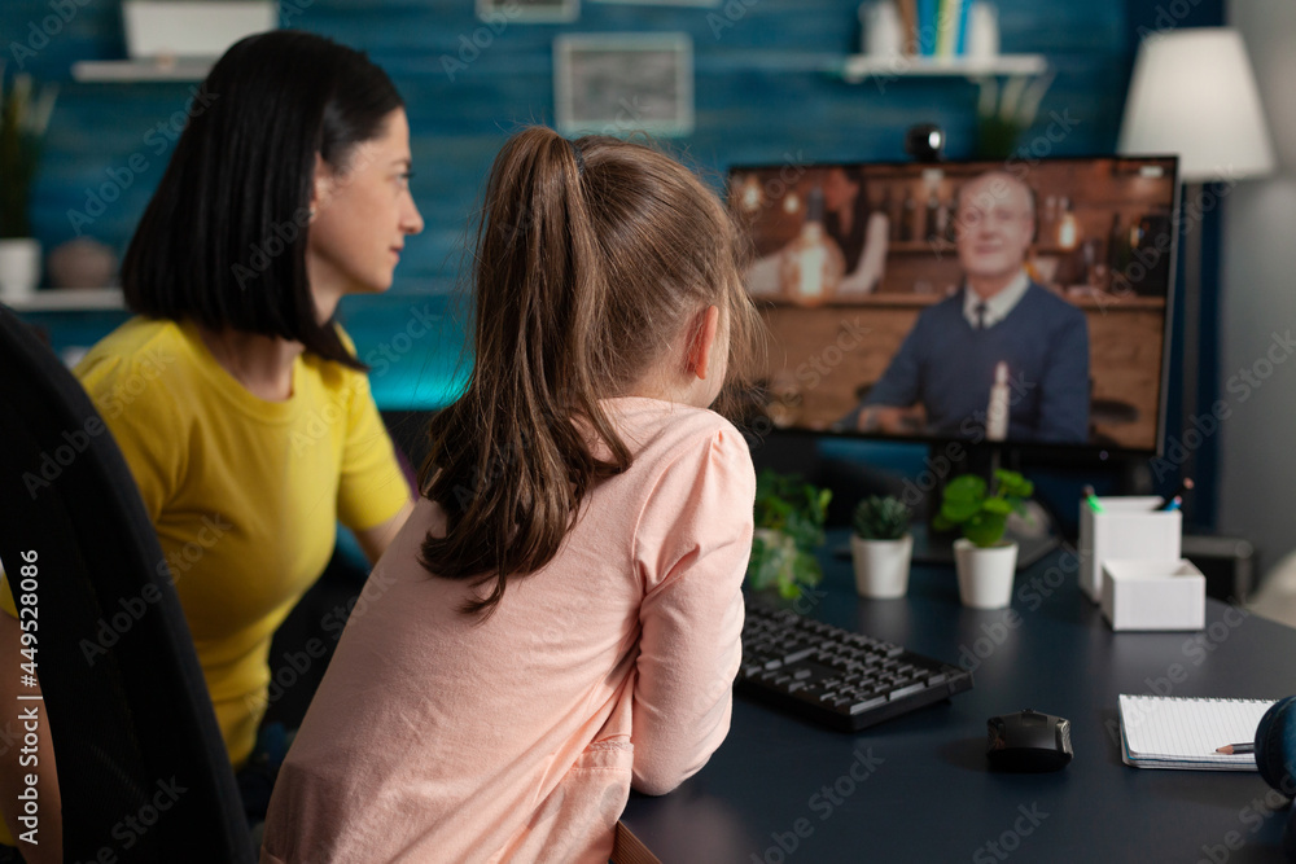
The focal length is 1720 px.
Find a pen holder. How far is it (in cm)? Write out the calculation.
Position in the image: (1125, 535)
Opposite edges: (1080, 557), (1178, 511)
Apparent size = √((1178 - 1080)² + (557 - 511)²) = 108 px
Real size ≈ 11.5 cm
Depth = focal length · real size / apparent size = 1720 · 11.5 / 108 = 183.1 cm
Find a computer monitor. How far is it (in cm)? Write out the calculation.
Position in the image: (966, 297)
Opposite edges: (744, 277), (1168, 312)
Apparent size = √((1168 - 744)² + (312 - 277)²) = 425 px
Real size ≈ 49.4 cm
Depth = focal length · real size / apparent size = 1720 · 49.4 / 425 = 199.9 cm
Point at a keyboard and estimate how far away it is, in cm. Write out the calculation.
Position in the image: (836, 670)
Opposite edges: (743, 649), (971, 688)
Apparent size = √((971 - 743)² + (688 - 649)²) = 231 px
Real size ≈ 21.0 cm
Depth = focal length · real size / apparent size = 1720 · 21.0 / 231 = 156.4 cm
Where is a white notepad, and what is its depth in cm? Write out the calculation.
Position in the image: (1189, 732)
Opposite edges: (1121, 732), (1255, 731)
Apparent size = √((1255 - 1121)² + (732 - 731)²) = 134 px
Real size ≈ 11.2 cm
Depth = focal length · real size / apparent size = 1720 · 11.2 / 134 = 143.8 cm
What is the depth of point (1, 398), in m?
1.16
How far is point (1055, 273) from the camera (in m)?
1.95
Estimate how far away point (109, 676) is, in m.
1.20
